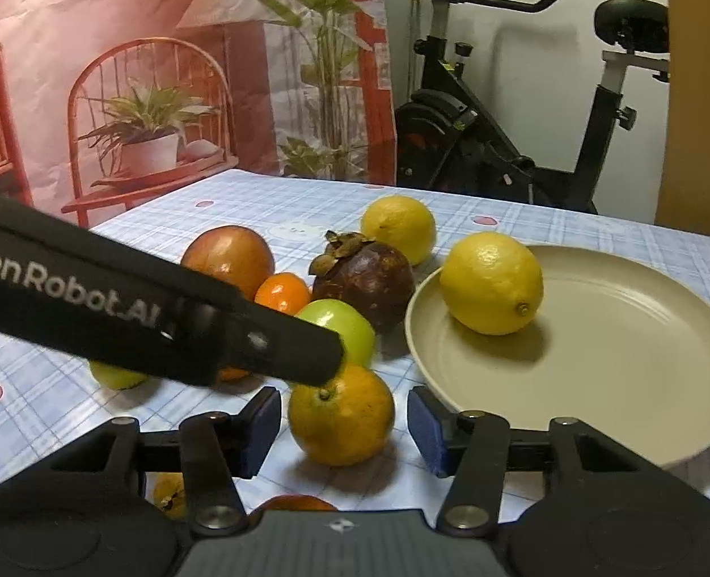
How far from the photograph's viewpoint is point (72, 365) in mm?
237

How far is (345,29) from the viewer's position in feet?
3.386

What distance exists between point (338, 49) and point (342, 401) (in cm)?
114.4

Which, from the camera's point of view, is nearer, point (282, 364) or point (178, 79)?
point (282, 364)

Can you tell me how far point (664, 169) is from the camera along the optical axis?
0.471 metres

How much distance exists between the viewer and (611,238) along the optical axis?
360 millimetres

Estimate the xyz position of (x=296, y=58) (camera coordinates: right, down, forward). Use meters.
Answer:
(-0.150, -0.611, 1.000)

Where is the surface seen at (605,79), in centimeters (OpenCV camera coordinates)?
(56.8, -46.9, 74.5)

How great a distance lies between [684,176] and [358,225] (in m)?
0.472

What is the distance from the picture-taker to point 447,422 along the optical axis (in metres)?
0.102

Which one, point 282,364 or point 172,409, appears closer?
point 282,364

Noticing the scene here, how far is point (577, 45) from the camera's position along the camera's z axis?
0.989 m

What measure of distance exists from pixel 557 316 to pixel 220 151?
956 mm

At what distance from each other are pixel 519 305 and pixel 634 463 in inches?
5.71

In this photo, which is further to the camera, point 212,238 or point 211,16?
point 211,16

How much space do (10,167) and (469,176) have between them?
4.029 feet

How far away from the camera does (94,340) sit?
0.204ft

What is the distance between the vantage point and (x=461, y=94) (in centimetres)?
112.3

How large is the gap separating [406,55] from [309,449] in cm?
164.7

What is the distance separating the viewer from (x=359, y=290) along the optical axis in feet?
0.725

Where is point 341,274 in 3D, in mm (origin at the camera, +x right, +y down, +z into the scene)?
(-7, -7, 225)

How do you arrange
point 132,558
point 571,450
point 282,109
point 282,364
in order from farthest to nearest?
point 282,109, point 282,364, point 571,450, point 132,558

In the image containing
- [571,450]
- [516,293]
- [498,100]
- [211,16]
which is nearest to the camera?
[571,450]
